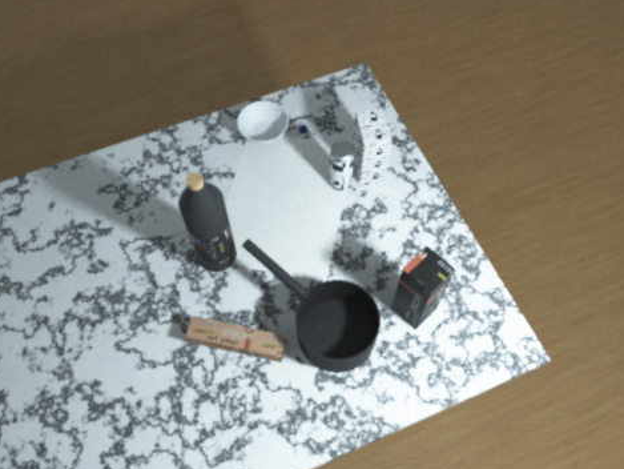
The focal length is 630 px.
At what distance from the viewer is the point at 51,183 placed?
1517 millimetres

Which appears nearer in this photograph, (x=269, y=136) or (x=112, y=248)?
(x=112, y=248)

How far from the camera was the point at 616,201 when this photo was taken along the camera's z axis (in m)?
2.564

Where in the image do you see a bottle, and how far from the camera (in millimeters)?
(208,224), 1215 millimeters

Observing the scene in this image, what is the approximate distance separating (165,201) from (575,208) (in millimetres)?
1772

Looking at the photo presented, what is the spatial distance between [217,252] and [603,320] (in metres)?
1.647

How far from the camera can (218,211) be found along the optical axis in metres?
1.206

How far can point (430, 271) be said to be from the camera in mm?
1180

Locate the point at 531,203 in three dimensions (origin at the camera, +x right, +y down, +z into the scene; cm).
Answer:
(89.8, -12.8, 256.2)

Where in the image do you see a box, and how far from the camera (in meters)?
[371,145], 1.378 meters

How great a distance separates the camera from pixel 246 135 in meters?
1.560

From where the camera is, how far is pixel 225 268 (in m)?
1.400

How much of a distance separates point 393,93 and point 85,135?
1377 millimetres

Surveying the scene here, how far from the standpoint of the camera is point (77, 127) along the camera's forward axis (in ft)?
9.036

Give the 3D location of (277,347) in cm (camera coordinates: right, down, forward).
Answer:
(-7.1, 22.9, 128.0)

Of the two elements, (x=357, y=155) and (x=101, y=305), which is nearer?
(x=101, y=305)

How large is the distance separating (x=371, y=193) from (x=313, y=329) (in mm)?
370

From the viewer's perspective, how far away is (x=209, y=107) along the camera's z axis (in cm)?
280.4

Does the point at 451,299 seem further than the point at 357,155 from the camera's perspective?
No
